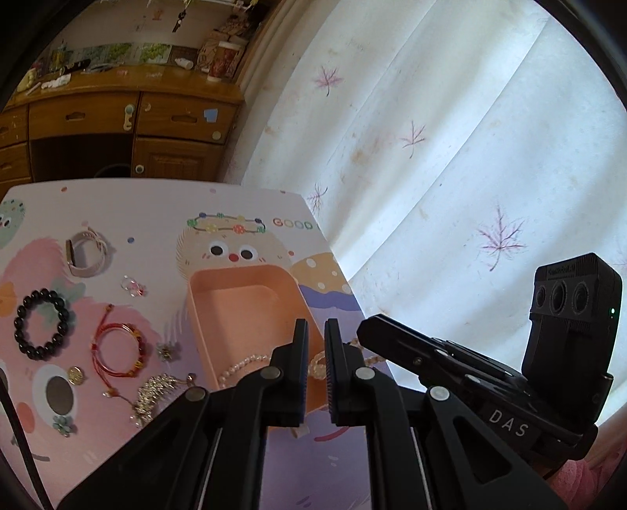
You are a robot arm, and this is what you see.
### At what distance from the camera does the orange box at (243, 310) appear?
11.3 inches.

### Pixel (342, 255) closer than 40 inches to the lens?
Yes.

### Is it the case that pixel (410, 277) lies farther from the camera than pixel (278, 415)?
Yes.

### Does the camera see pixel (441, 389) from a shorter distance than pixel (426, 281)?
Yes.

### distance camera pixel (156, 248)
10.8 inches.

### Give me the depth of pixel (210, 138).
27.3 inches.

